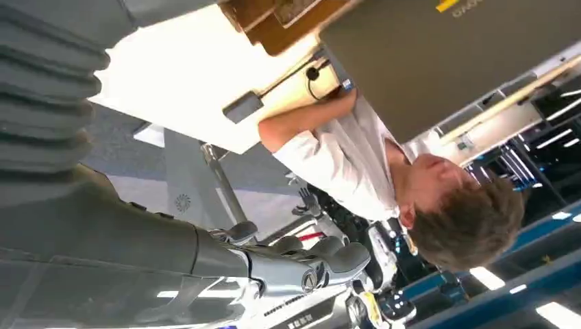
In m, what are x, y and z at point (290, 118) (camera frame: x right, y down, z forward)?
(0.000, -0.102, 0.633)

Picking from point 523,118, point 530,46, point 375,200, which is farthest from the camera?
point 523,118

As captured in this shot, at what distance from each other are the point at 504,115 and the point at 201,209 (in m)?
2.442

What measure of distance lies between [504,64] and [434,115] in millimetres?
94

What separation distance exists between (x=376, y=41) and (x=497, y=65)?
0.151m

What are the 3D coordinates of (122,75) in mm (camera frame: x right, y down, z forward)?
(-209, -113, 364)

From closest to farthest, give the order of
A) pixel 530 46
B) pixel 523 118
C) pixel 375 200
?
1. pixel 530 46
2. pixel 375 200
3. pixel 523 118

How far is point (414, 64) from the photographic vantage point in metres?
0.377

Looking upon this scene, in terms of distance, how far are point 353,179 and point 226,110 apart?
12.62 inches

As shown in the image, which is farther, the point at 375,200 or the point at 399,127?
the point at 375,200

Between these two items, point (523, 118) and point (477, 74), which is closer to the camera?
point (477, 74)

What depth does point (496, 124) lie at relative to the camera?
2.384 meters

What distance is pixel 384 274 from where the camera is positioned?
72.26 inches

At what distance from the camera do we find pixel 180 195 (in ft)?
4.778

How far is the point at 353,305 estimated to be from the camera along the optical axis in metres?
4.015

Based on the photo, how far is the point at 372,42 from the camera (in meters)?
0.412

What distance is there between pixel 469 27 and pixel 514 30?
0.154 feet

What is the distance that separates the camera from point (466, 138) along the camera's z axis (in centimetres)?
243.6

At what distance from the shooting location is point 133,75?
372 millimetres

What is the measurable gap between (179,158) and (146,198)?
90.7cm

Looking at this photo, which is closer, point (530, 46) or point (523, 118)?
point (530, 46)

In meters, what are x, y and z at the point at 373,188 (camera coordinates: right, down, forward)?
(0.191, 0.051, 0.689)

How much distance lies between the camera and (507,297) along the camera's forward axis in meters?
3.075
